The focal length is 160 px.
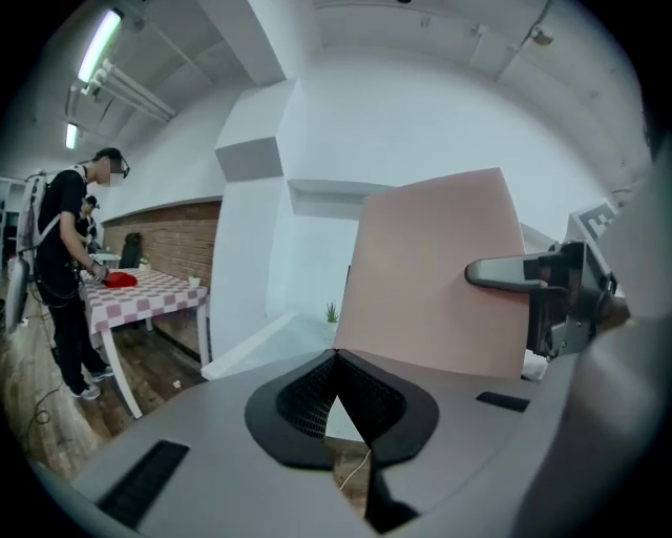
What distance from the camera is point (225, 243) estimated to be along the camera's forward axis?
792 millimetres

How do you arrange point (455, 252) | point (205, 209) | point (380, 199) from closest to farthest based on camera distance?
point (455, 252) < point (380, 199) < point (205, 209)

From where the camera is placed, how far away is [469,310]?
0.14m

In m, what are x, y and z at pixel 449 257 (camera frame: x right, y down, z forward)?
(0.134, -0.015, 0.165)

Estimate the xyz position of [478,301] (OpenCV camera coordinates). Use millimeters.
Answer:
(148, 32, 132)

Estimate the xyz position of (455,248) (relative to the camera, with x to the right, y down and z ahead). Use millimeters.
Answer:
(142, -26, 164)

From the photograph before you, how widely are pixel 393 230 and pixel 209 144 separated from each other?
64.76 inches

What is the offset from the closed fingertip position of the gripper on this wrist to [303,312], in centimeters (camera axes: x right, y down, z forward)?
(-19.9, 19.4, 79.5)

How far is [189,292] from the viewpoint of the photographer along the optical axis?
84.8 cm

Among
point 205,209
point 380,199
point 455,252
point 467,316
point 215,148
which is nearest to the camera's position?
point 467,316

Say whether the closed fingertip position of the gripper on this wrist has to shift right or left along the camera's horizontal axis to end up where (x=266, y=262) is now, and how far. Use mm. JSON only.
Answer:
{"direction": "left", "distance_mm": 359}

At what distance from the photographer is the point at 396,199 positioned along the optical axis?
23.9 cm

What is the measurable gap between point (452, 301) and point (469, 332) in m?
0.04

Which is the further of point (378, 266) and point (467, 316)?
point (378, 266)

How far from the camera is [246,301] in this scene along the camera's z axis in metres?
0.78

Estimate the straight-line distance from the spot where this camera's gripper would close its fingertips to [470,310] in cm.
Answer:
13.5

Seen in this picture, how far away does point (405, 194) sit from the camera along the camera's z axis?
230 millimetres

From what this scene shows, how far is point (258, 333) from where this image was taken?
0.57 m

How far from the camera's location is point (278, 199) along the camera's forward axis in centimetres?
74.1

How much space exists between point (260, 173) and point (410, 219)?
0.86 metres

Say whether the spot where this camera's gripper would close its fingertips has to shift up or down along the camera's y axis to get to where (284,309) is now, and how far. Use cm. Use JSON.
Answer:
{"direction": "down", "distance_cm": 18.7}

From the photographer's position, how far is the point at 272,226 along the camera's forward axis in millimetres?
747

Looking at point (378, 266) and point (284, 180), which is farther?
point (284, 180)

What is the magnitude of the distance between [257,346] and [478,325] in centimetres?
58.4

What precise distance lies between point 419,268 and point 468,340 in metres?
0.10

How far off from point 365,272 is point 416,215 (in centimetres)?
11.2
